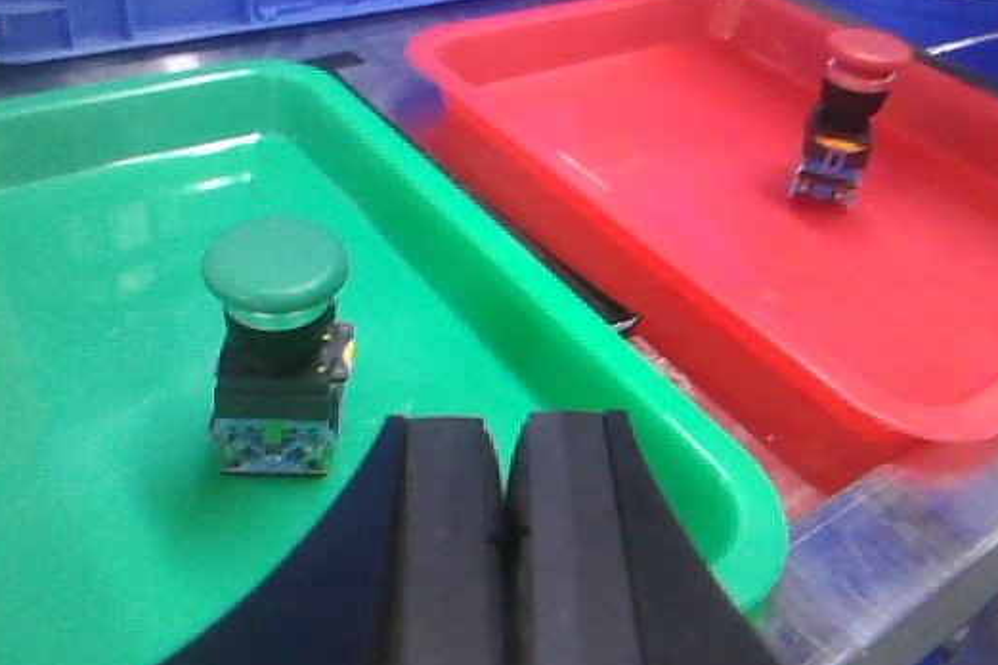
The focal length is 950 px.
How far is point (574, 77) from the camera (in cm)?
51.8
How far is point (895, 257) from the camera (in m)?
0.416
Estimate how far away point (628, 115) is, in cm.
48.8
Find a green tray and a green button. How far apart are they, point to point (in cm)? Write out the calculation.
Green tray: pixel (86, 539), depth ≈ 26.0 cm
Green button: pixel (278, 270), depth ≈ 25.1 cm
Offset across the image ≈ 9.1 cm
Depth offset = 26.0 - 25.1 = 0.9 cm
Total distance = √(offset across the image² + depth offset²) = √(9.1² + 0.9²) = 9.1 cm
